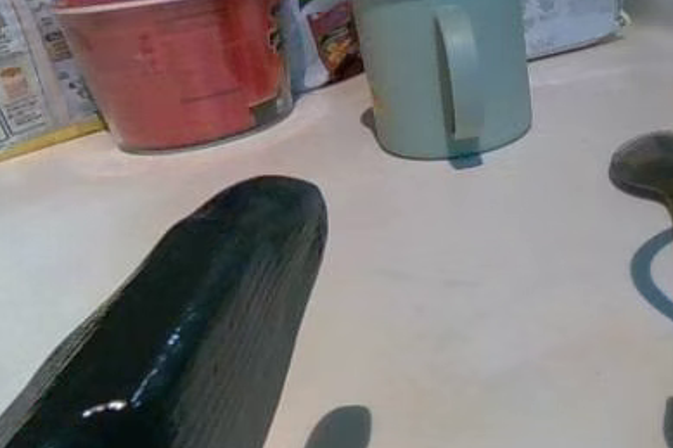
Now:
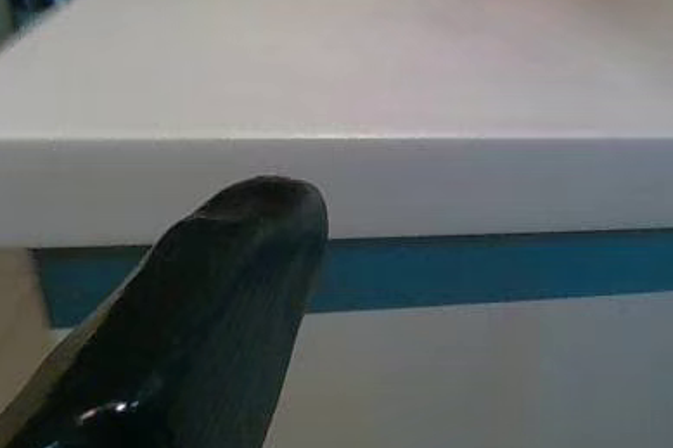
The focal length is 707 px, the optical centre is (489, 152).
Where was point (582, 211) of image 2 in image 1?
out of view
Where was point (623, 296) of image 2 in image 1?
out of view
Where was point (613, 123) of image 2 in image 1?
out of view
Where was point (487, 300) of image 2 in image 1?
out of view
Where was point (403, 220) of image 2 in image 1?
out of view
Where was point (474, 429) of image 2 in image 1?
out of view
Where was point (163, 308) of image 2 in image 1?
on the gripper
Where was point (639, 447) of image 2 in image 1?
out of view
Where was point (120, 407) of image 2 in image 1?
on the gripper
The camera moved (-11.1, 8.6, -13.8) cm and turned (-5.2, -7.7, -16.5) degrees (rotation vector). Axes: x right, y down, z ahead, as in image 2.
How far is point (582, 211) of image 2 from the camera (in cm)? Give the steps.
Match in image 1: out of view, so can't triangulate
Estimated depth ≈ 22.7 cm
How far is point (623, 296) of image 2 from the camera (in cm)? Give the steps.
Match in image 1: out of view, so can't triangulate
Estimated depth ≈ 27.3 cm
